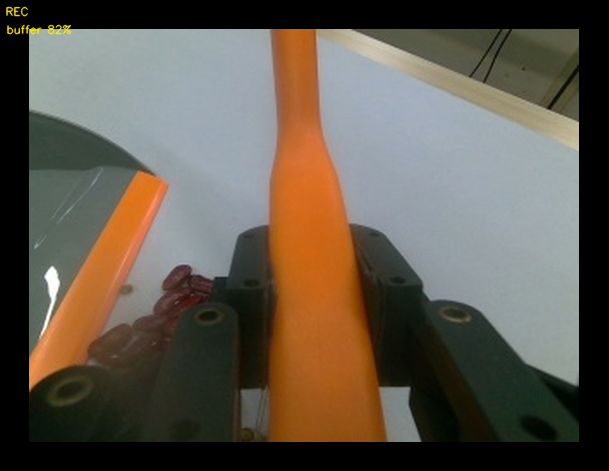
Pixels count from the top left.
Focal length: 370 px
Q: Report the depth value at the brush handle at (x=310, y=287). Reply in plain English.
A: Seen from the camera, the brush handle at (x=310, y=287) lies at a depth of 86 millimetres.
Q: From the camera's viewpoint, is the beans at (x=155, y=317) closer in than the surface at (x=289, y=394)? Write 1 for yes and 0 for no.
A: 0
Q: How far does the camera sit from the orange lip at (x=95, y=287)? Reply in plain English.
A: The distance between the lens and the orange lip at (x=95, y=287) is 147 millimetres.
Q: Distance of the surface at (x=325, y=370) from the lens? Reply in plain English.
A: The depth at the surface at (x=325, y=370) is 73 millimetres.
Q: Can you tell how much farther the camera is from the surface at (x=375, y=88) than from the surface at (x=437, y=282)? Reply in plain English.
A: From the viewpoint, the surface at (x=375, y=88) is farther than the surface at (x=437, y=282) by approximately 121 millimetres.
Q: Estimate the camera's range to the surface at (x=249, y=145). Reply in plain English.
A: The distance from the camera to the surface at (x=249, y=145) is 229 millimetres.
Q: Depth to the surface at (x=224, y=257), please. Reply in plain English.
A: The surface at (x=224, y=257) is at a depth of 170 millimetres.
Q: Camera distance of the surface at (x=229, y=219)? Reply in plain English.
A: The camera sees the surface at (x=229, y=219) at a depth of 186 millimetres.
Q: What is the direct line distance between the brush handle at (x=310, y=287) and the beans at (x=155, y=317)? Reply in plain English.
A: A string stretched from the brush handle at (x=310, y=287) to the beans at (x=155, y=317) would measure 82 millimetres.
